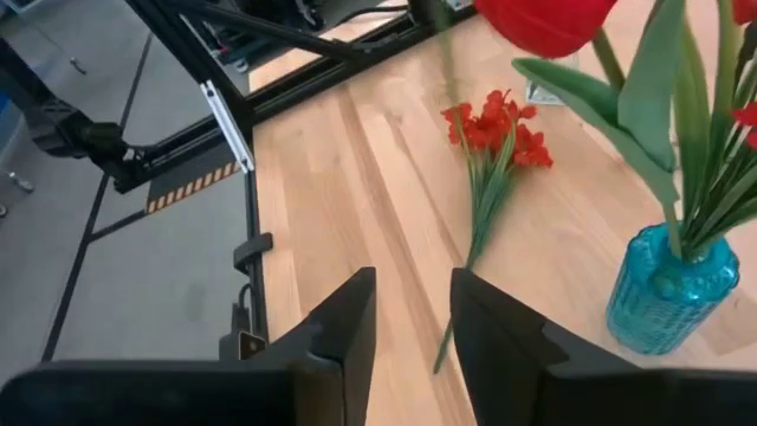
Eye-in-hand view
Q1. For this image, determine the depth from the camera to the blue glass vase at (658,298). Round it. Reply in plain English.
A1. The blue glass vase at (658,298) has a depth from the camera of 9 inches.

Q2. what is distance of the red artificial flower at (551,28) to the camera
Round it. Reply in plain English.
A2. The red artificial flower at (551,28) is at a depth of 4 inches.

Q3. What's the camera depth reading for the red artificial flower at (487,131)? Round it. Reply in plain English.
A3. The distance from the camera to the red artificial flower at (487,131) comes out to 17 inches.

